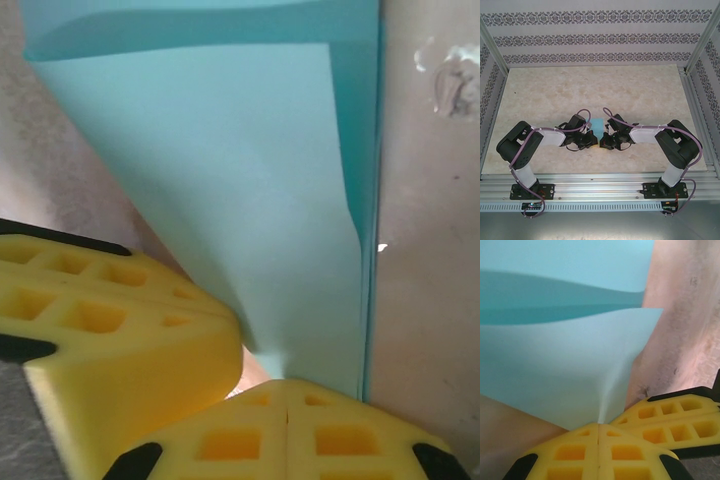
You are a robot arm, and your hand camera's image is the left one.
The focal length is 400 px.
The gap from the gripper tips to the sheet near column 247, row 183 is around five centimetres.
